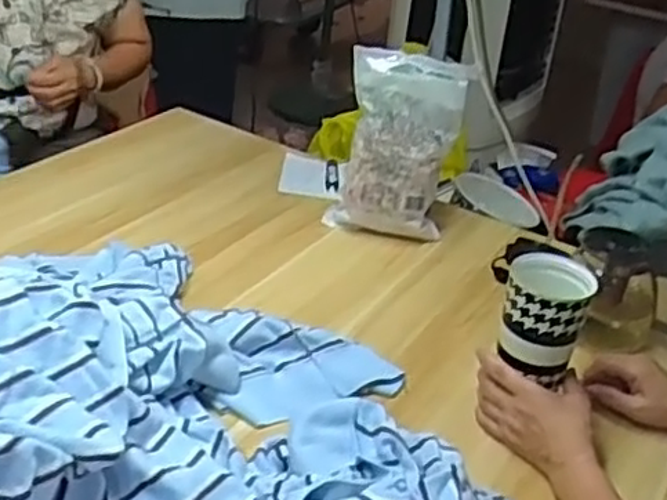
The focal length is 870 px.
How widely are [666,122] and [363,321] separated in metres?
0.748

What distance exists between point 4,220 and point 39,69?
0.361 meters

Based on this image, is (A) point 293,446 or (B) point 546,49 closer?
(A) point 293,446

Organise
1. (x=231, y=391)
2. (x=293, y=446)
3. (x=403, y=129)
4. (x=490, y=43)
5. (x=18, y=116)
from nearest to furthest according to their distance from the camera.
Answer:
(x=293, y=446), (x=231, y=391), (x=403, y=129), (x=18, y=116), (x=490, y=43)

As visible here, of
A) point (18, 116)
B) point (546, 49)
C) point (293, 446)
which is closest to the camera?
point (293, 446)

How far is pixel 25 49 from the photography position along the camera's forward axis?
1431mm

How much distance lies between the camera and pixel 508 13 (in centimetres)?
229.2

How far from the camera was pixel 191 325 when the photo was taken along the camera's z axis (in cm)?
85.6

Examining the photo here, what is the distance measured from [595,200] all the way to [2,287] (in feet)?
3.533

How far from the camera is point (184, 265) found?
1041mm

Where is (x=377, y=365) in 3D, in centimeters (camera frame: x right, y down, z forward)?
(4.8, 12.5, 93.8)

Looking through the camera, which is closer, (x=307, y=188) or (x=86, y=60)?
(x=307, y=188)

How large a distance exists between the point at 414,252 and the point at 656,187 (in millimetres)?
390

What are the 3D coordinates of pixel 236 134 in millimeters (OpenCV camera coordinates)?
(-165, -197, 1479)

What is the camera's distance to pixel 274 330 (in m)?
0.933

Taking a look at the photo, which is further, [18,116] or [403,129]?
[18,116]

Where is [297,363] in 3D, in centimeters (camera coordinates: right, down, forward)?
(-3.8, 12.2, 92.5)

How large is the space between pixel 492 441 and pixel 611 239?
0.318 metres

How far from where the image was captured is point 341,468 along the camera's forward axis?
2.489 feet

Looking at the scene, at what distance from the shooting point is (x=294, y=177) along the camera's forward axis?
133.7 cm

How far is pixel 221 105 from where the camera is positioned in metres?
2.891

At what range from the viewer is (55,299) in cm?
73.2

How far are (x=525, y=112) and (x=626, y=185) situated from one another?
1.031m
